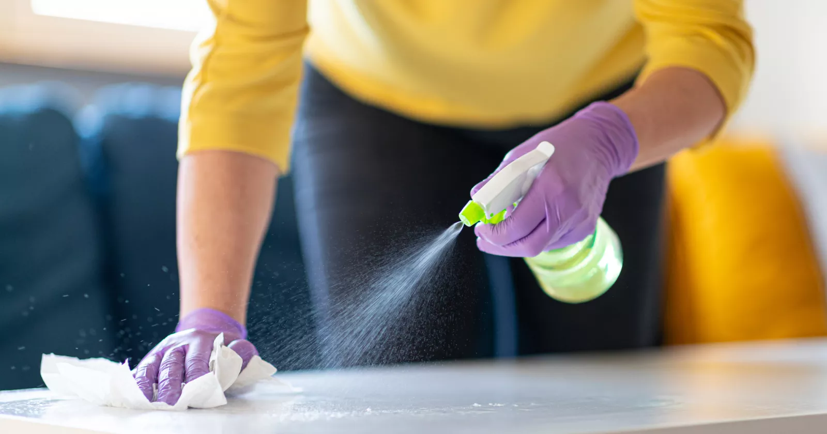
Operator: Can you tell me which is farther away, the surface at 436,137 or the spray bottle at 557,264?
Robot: the surface at 436,137
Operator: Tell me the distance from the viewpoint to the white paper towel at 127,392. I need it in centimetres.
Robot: 91.3 centimetres
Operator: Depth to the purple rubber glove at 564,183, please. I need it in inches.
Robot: 39.4 inches
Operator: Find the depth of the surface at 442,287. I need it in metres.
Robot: 1.133 metres
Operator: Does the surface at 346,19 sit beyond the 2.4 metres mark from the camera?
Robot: no
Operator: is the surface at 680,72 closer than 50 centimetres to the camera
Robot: no
